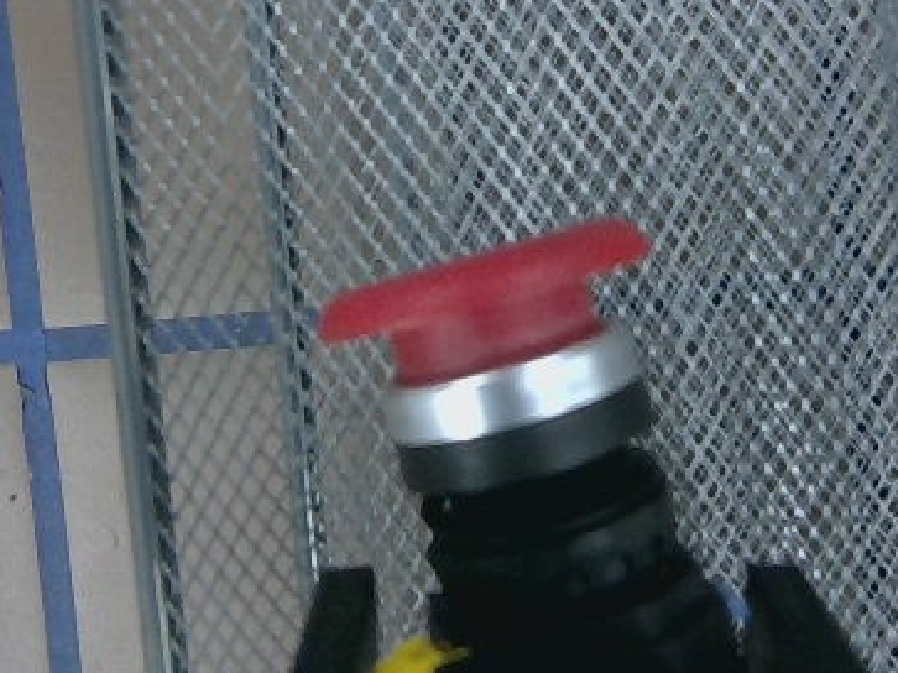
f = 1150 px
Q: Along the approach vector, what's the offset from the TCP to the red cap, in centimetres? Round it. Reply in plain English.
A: Approximately 2 cm.
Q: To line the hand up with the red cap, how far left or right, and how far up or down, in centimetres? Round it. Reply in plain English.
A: 1 cm left and 4 cm up to line up with the red cap.
